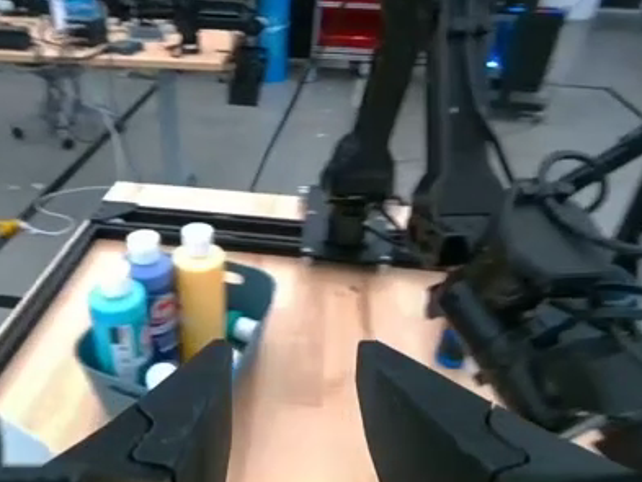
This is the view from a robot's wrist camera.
how far is the paint bottle at pixel (120, 329) from the yellow bottle at pixel (200, 257) in real life
In millimetres, please. No need to be exact. Format: JSON
Answer: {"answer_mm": 102}
The paint bottle at pixel (120, 329) — how wide is it in reality? In millimetres, please. No need to be exact. Format: JSON
Answer: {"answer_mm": 46}
